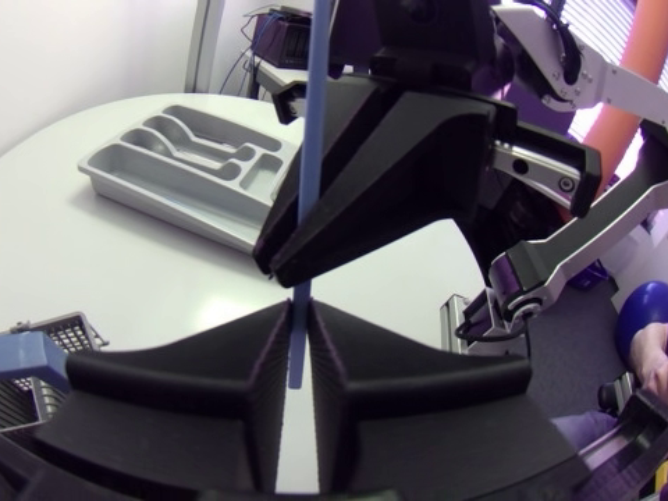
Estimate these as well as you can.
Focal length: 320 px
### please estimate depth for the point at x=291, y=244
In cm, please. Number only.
8.7

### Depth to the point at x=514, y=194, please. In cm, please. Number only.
177.1

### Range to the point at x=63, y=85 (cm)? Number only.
46.0

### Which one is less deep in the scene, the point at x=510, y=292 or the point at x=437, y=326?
point at x=510, y=292

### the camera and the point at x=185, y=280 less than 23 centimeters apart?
no

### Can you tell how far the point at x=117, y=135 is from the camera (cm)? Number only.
40.8

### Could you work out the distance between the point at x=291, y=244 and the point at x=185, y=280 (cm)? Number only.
31.9

